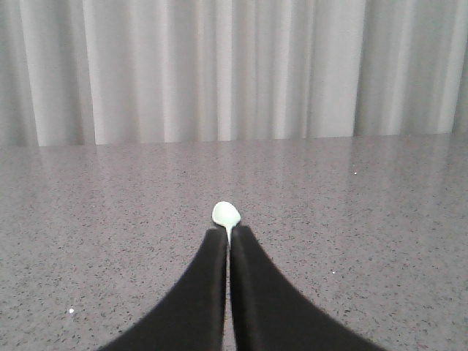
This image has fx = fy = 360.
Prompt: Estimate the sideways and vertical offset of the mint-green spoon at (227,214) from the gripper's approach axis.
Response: 0.5 cm to the right / 14.1 cm down

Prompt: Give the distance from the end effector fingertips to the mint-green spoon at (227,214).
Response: 30.0 cm

